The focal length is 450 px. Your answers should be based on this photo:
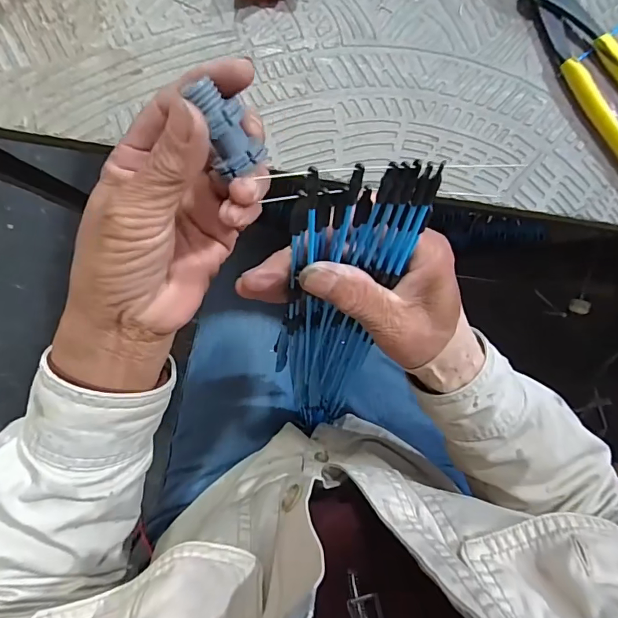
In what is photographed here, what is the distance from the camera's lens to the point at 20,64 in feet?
0.89

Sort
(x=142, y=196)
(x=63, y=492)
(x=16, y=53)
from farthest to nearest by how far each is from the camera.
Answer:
(x=16, y=53) → (x=63, y=492) → (x=142, y=196)

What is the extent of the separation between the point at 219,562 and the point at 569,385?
1069mm

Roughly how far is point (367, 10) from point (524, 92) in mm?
124

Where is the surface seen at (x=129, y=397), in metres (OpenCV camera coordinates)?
(-0.091, 0.044, 0.234)

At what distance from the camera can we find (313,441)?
413mm

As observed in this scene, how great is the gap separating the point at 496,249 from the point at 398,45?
95.6cm

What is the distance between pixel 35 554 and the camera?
247mm

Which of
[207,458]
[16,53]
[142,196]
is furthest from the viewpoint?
[207,458]

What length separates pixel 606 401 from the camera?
40.44 inches

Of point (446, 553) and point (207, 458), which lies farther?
point (207, 458)

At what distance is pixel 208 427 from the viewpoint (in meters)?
0.46

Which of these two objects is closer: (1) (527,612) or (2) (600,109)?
(1) (527,612)

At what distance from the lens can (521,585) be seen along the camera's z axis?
0.679 ft

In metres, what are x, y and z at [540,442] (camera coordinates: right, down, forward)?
(0.142, 0.081, 0.276)

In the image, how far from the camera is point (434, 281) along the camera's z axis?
212 mm

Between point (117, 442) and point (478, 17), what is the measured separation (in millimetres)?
354

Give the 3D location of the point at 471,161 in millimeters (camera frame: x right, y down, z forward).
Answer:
(112, -102, 299)

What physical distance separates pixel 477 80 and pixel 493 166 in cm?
6.2

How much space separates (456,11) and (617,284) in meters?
0.86

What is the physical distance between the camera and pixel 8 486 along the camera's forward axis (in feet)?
0.77

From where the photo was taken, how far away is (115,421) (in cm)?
23.4

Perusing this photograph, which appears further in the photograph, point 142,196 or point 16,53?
point 16,53
